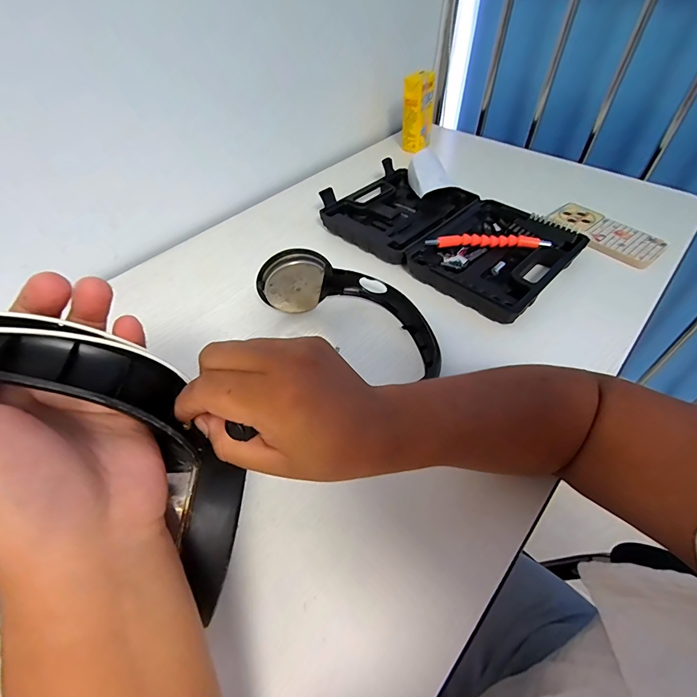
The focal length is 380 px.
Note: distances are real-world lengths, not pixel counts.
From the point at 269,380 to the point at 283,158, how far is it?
1.484 m

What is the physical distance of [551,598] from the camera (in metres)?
0.426

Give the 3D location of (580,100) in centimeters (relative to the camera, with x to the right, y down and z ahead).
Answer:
(49.1, -52.6, 81.1)

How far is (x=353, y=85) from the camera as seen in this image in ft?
3.824

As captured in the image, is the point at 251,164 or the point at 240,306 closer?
the point at 240,306

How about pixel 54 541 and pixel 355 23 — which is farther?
pixel 355 23

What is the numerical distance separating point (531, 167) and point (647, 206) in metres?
0.245

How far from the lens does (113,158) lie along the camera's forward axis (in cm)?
141.3

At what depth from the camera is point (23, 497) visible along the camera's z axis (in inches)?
4.76

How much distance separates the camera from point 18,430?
0.131 m

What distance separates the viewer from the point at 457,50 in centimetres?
97.4

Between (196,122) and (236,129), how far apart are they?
0.145 metres

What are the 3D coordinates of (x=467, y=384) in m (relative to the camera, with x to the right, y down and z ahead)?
(0.084, 0.026, 0.272)

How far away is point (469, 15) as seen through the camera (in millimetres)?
910

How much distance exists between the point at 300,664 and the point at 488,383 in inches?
9.32

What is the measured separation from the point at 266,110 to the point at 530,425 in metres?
1.451

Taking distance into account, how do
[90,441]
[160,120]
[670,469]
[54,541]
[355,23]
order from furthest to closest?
[160,120] > [355,23] > [670,469] > [90,441] > [54,541]

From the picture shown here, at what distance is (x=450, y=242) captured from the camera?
1.740 ft

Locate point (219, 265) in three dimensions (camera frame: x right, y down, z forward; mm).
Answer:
(-198, -128, 588)

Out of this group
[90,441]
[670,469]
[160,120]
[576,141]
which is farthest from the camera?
[160,120]

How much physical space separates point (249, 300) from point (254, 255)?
12.8 centimetres

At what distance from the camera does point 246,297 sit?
0.516m

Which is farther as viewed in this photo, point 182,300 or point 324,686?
point 182,300
